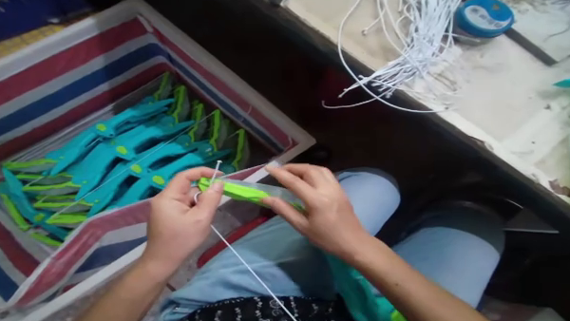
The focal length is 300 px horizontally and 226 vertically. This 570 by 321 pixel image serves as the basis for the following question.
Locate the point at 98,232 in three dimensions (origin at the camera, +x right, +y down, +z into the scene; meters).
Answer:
(-0.443, 0.224, 0.669)

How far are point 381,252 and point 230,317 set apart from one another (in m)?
0.205

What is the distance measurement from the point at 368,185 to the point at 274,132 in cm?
30.5

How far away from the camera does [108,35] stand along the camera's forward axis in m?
0.699

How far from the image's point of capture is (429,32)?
0.374 metres

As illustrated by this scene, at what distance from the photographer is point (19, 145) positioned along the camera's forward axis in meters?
0.845

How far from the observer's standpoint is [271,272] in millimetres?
378

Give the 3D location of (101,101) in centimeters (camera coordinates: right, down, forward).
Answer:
(-56.3, -23.8, 88.5)

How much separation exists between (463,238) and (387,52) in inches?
13.77

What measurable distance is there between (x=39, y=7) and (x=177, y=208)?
0.867 m

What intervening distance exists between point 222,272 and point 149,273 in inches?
5.71

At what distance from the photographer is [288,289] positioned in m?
0.383

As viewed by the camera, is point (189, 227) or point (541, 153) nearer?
point (189, 227)

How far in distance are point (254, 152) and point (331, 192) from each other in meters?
0.673

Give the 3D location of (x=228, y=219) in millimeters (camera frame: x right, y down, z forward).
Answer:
(-186, 255, 961)

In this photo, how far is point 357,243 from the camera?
29.4 cm

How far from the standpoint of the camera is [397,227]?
544mm

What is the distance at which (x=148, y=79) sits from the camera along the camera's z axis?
0.918m

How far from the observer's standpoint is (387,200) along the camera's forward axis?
447 millimetres
